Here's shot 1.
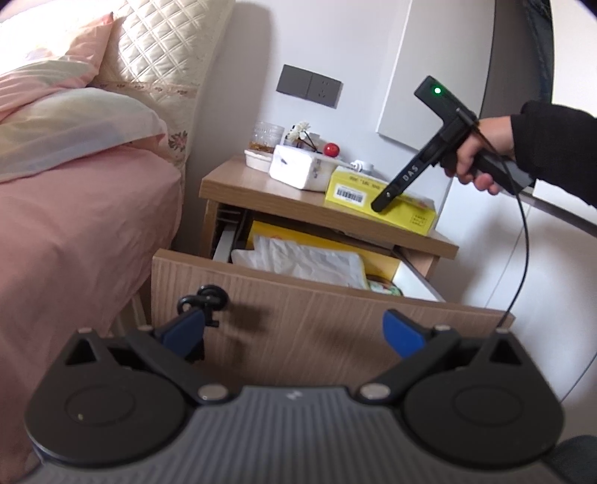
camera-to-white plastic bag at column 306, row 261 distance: 15.5 inches
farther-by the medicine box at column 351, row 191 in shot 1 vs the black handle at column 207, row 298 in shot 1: 9.0 inches
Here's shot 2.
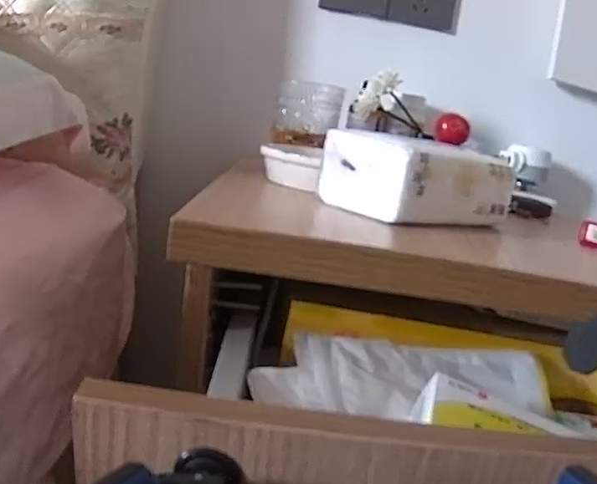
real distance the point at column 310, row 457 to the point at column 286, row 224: 7.6 inches
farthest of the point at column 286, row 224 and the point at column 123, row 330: the point at column 123, row 330
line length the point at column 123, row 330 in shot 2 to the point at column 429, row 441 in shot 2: 17.8 inches
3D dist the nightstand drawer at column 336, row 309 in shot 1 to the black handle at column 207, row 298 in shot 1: 3.9 inches
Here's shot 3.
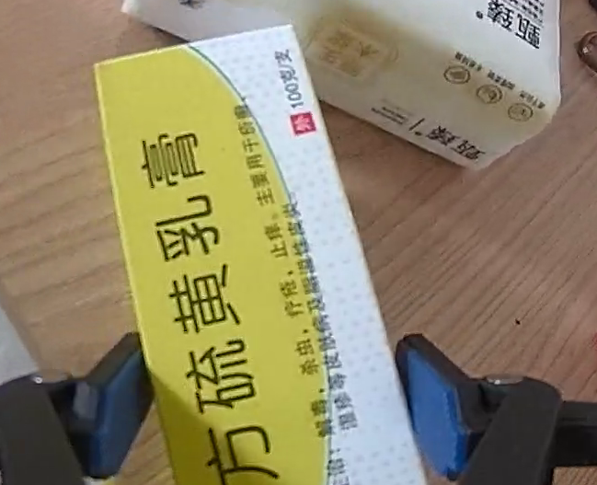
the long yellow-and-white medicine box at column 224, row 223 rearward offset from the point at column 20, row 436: 1.8 inches
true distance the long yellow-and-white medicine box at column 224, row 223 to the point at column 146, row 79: 1.3 inches
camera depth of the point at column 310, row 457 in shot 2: 7.8 inches
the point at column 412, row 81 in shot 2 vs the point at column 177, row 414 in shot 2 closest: the point at column 177, row 414 in shot 2
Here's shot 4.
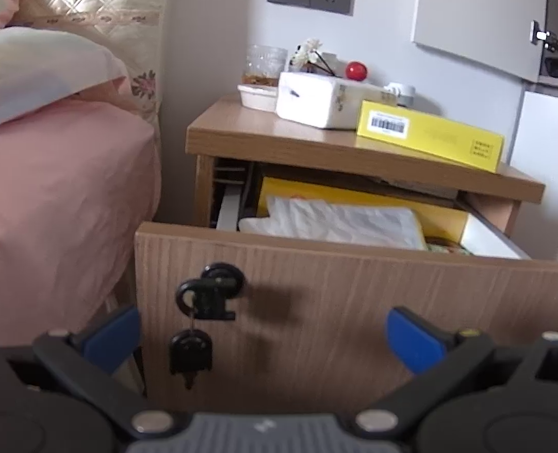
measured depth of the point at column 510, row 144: 32.5 inches
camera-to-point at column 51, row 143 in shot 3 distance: 7.5 inches
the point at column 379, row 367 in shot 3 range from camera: 4.8 inches
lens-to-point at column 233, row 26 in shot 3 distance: 7.9 inches
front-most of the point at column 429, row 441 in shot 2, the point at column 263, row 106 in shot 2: the point at column 429, row 441 in shot 2
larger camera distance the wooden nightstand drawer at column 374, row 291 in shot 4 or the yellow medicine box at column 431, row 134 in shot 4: the yellow medicine box
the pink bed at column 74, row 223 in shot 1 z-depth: 8.8 inches
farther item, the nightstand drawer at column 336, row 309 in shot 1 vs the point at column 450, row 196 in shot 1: the point at column 450, row 196 in shot 1
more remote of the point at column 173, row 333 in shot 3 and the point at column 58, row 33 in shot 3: the point at column 58, row 33 in shot 3
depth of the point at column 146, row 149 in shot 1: 19.9 inches
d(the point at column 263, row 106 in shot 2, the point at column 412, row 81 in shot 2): 7.6 inches
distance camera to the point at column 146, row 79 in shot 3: 5.1 inches
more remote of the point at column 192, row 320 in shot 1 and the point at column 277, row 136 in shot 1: the point at column 277, row 136 in shot 1
